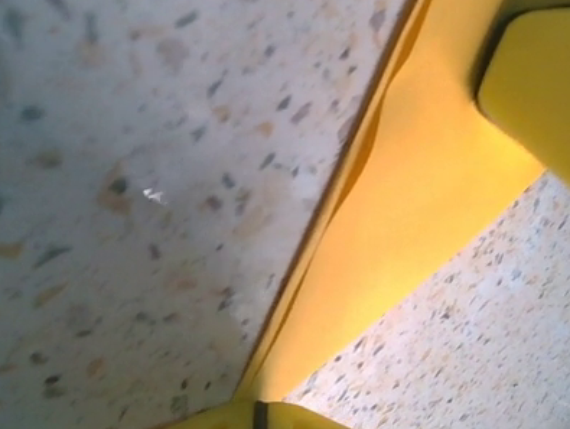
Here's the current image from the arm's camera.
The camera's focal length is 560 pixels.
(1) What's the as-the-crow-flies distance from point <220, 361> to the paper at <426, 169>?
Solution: 4.5 centimetres
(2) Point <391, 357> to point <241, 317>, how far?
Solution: 5.1 centimetres
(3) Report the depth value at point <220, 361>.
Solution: 8.2 centimetres
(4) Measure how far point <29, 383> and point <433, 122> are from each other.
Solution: 6.6 centimetres
